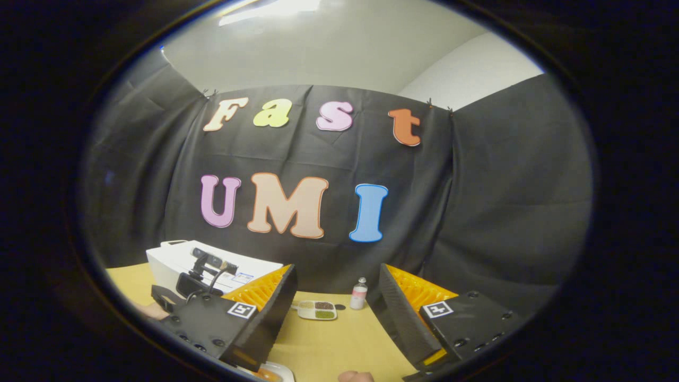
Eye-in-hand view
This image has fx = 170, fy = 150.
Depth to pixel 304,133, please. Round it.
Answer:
The depth of pixel 304,133 is 82 cm.
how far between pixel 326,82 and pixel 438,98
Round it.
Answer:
Taking depth into account, pixel 326,82 and pixel 438,98 are 143 cm apart.
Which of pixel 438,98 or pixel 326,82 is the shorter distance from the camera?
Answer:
Comparing pixel 438,98 with pixel 326,82, the nearer to the camera is pixel 438,98.
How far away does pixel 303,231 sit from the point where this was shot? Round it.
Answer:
Pixel 303,231 lies at roughly 76 cm from the camera.
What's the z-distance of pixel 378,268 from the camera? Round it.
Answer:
The camera sees pixel 378,268 at a depth of 78 cm.
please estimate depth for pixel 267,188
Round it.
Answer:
Looking through the camera, pixel 267,188 is about 76 cm away.
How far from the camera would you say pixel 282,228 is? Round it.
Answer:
From the lens, pixel 282,228 is about 75 cm away.
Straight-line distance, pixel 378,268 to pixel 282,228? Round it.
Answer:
Straight-line distance, pixel 378,268 to pixel 282,228: 52 cm.
